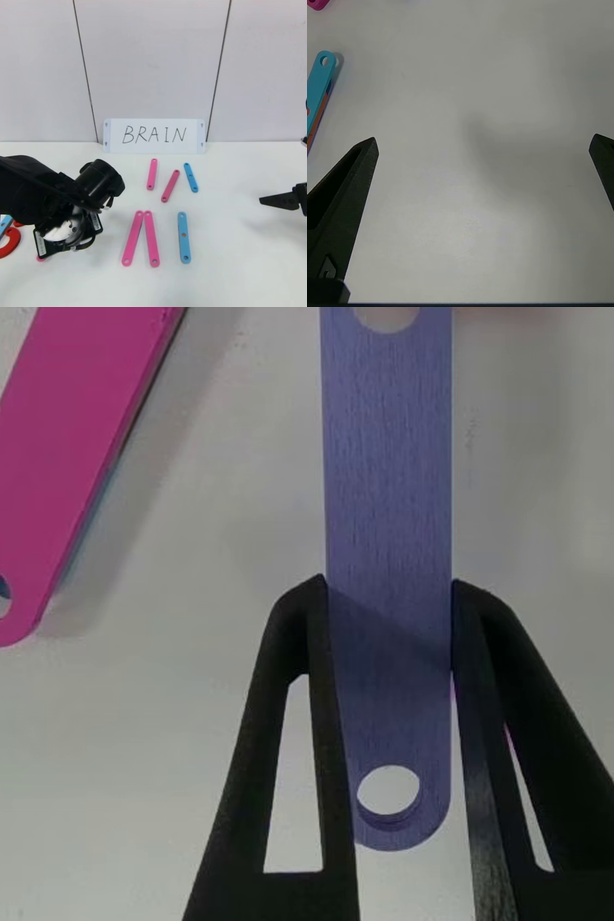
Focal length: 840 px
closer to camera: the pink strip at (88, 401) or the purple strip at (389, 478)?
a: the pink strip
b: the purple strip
b

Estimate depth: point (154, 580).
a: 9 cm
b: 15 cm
b

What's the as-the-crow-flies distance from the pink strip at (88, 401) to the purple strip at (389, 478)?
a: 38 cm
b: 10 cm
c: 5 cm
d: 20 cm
c

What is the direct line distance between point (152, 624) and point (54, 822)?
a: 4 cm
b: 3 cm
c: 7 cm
a

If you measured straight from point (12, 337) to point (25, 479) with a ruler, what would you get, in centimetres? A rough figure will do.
3 cm

